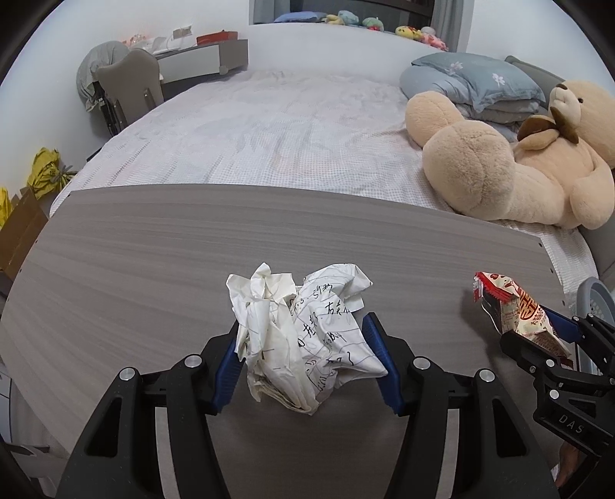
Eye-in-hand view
Ranking the grey wood-grain tabletop near 154,276 and the pale checked sheet near 269,127 by distance from the camera, which comes out farther? -> The pale checked sheet
Tell me the distance from the viewpoint to the spot at pixel 457,240. -> Approximately 20.5 centimeters
Could you estimate how far the spot at pixel 164,123 is from the camera? -> Approximately 60.7 centimeters
